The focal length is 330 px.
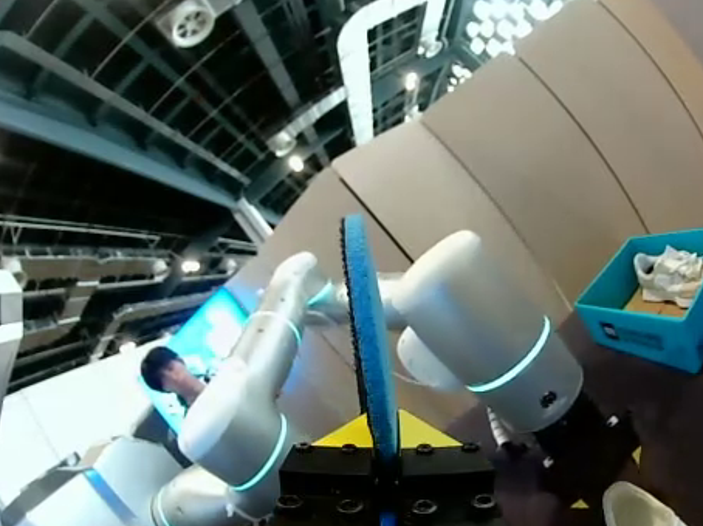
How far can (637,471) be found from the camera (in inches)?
10.88

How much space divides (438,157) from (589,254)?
116.8 centimetres

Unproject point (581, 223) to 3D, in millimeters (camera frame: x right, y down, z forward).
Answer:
(1431, -285, 1675)

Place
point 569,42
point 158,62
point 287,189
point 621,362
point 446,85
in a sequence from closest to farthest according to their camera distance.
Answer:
point 621,362 < point 569,42 < point 158,62 < point 446,85 < point 287,189

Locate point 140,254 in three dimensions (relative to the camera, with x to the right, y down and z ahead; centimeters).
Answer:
(-379.6, -23.8, 495.5)

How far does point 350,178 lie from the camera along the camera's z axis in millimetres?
1716

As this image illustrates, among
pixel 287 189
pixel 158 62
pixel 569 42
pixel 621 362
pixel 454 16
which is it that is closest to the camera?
pixel 621 362

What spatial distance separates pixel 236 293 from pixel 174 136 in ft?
11.83

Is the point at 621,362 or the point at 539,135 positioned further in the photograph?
the point at 539,135

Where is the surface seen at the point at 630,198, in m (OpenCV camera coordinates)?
(1.768, -0.474, 1.499)

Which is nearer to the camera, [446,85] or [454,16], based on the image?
[454,16]

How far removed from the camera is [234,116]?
503.5 cm

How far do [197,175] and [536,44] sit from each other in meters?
5.55

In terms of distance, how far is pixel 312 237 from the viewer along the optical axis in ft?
6.21

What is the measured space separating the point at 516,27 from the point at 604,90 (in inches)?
158.85

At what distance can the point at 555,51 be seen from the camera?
4.627 feet

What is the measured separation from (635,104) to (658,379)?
5.858 feet

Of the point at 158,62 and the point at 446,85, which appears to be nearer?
the point at 158,62

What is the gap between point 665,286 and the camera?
50.1 cm

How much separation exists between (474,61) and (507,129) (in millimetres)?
4489

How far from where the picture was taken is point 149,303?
5293 mm

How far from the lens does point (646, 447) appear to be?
31.2 centimetres

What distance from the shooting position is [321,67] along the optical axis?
16.334 ft
